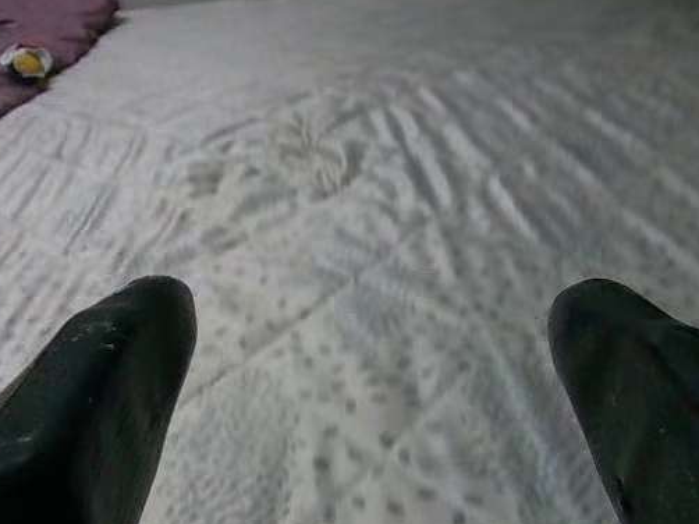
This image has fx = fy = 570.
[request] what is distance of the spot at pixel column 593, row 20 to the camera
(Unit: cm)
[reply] About 88.9 centimetres.
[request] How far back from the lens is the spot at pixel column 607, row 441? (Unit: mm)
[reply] About 83 millimetres.
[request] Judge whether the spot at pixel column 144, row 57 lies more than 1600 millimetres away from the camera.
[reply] Nope.
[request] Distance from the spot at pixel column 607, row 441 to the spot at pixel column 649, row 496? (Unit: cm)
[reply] About 1.1 centimetres.
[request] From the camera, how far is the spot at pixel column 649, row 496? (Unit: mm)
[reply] About 73 millimetres.
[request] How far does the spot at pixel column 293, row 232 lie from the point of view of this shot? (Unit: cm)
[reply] About 42.9 centimetres.
